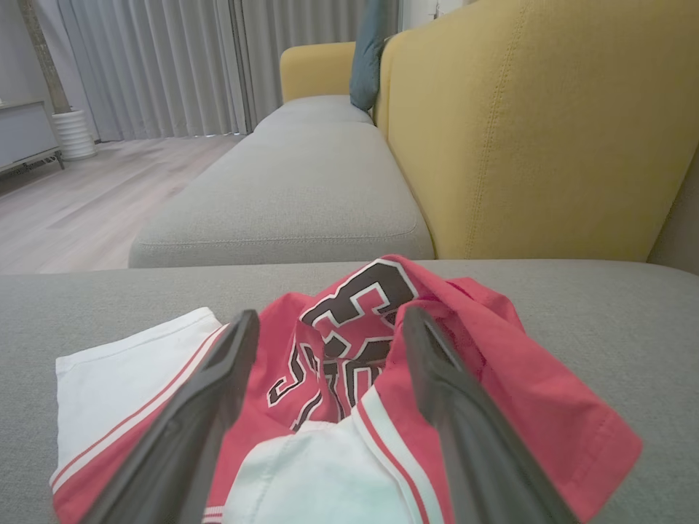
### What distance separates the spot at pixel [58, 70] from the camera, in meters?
Estimated at 2.935 m.

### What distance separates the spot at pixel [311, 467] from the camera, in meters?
Estimated at 0.165 m.

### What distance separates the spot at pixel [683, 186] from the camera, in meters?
Estimated at 0.522 m.

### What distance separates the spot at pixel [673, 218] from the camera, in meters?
Estimated at 0.537 m.

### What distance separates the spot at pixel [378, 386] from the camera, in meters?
Estimated at 0.189 m.

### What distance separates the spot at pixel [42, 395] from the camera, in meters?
Estimated at 0.252 m.

